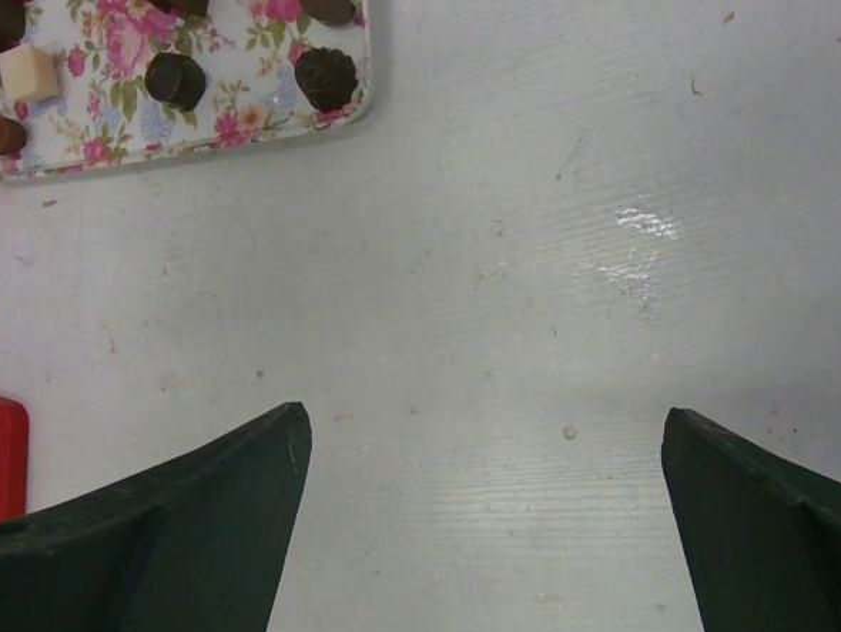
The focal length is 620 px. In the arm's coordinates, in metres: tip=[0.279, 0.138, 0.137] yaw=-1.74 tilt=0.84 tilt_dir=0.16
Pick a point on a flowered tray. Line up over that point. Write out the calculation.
Flowered tray: pixel (100, 127)
Going straight down, the gripper lands at: (591, 358)
Offset right in the picture ≈ -0.287 m
Offset up in the picture ≈ 0.124 m
Picture right, in the arm's axes = (cos(yaw), sin(yaw)) = (cos(-1.74), sin(-1.74)) = (-0.168, -0.986)
Picture up, in the arm's axes = (-sin(yaw), cos(yaw)) = (0.986, -0.168)
Move = offset right * picture right + offset up * picture up = -0.287 * (-0.168, -0.986) + 0.124 * (0.986, -0.168) = (0.170, 0.262) m
Goal = tip + move = (0.279, 0.138) + (0.170, 0.262) = (0.449, 0.400) m
Length of the move = sqrt(0.170^2 + 0.262^2) = 0.312 m
Already lined up (within 0.02 m)? 0.312 >= 0.02, so no
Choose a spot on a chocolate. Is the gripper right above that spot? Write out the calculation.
Chocolate: pixel (327, 79)
Going straight down, the gripper lands at: (591, 358)
Offset right in the picture ≈ -0.124 m
Offset up in the picture ≈ 0.129 m
Picture right, in the arm's axes = (cos(yaw), sin(yaw)) = (cos(-1.74), sin(-1.74)) = (-0.168, -0.986)
Picture up, in the arm's axes = (-sin(yaw), cos(yaw)) = (0.986, -0.168)
Move = offset right * picture right + offset up * picture up = -0.124 * (-0.168, -0.986) + 0.129 * (0.986, -0.168) = (0.148, 0.101) m
Goal = tip + move = (0.279, 0.138) + (0.148, 0.101) = (0.427, 0.239) m
Length of the move = sqrt(0.148^2 + 0.101^2) = 0.179 m
Lined up (within 0.02 m)? 0.179 >= 0.02, so no
